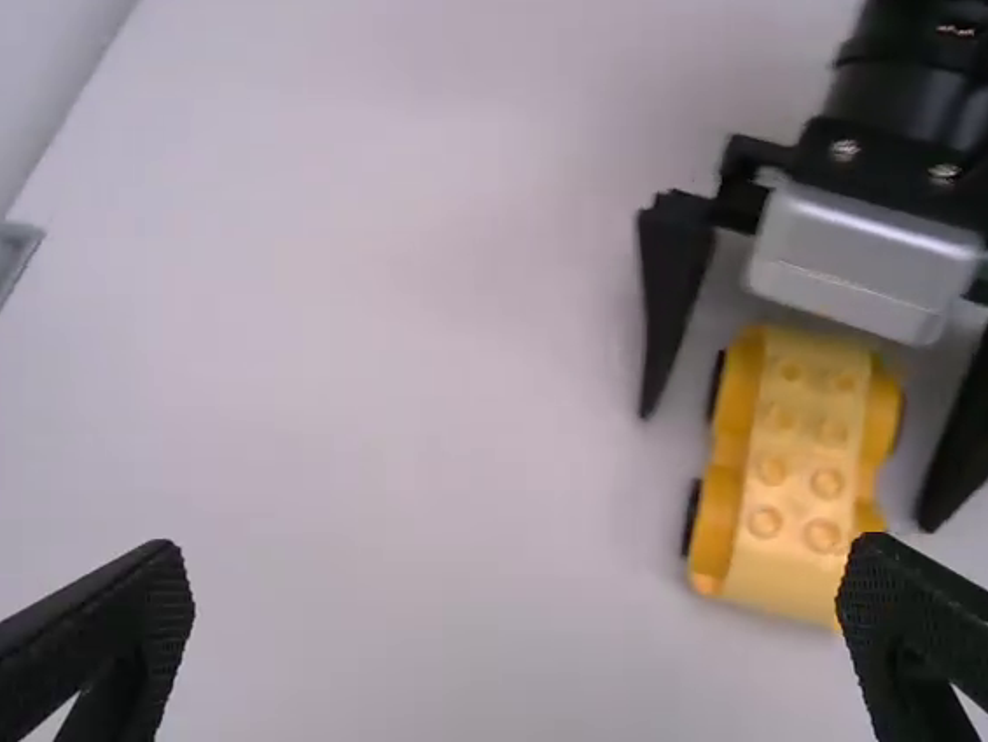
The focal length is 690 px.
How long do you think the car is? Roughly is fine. 4 inches, roughly.
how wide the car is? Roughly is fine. 2 inches wide.
